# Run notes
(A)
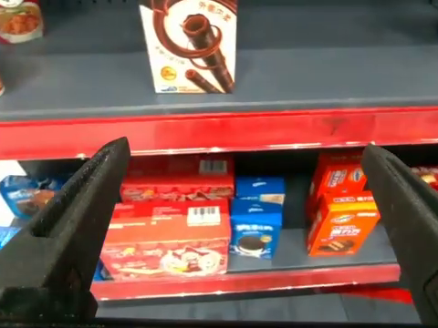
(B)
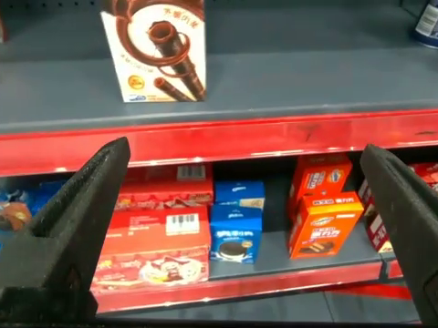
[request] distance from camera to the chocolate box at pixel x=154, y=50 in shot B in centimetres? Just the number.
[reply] 26.9
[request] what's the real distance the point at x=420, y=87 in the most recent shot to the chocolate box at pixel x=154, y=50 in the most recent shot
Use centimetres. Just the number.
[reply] 29.8
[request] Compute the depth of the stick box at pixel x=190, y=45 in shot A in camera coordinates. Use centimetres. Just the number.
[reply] 28.4
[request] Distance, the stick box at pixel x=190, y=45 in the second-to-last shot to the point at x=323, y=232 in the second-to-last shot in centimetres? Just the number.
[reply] 44.6
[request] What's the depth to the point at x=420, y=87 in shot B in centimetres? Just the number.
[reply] 34.0
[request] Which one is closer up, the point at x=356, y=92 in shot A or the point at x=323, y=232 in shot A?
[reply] point at x=356, y=92 in shot A
